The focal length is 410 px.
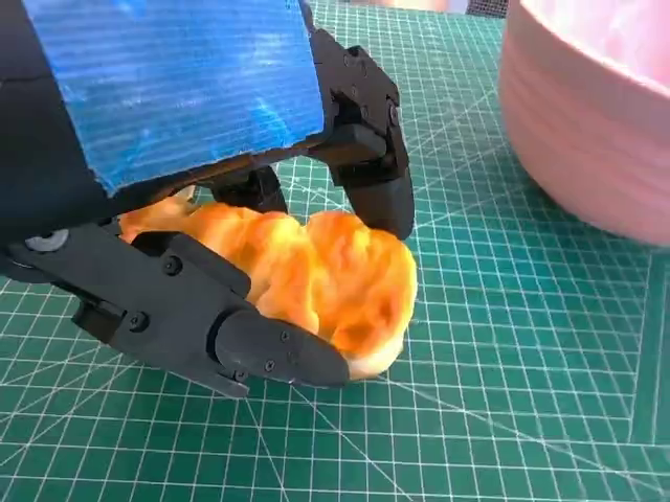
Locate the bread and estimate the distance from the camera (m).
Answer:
(335,277), 0.138 m

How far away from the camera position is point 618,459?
15.2 cm

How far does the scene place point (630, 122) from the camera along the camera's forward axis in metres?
0.14

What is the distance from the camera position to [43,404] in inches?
5.65

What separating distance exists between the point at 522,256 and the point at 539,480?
0.11 m

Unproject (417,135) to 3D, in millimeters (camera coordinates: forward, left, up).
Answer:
(269, -55, 78)

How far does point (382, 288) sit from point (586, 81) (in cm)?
10.8

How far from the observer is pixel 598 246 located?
222 millimetres

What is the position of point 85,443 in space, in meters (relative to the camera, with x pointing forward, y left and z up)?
(0.137, 0.084, -0.064)

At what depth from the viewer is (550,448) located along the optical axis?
5.98 inches

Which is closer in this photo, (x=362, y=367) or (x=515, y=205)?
(x=362, y=367)

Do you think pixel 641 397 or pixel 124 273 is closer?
pixel 124 273

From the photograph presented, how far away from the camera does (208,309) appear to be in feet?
0.28

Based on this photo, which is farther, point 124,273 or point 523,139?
point 523,139

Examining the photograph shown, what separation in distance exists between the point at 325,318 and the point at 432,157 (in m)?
0.16

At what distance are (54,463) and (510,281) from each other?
0.20 m

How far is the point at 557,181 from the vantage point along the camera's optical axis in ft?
0.63

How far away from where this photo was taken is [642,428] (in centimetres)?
16.0
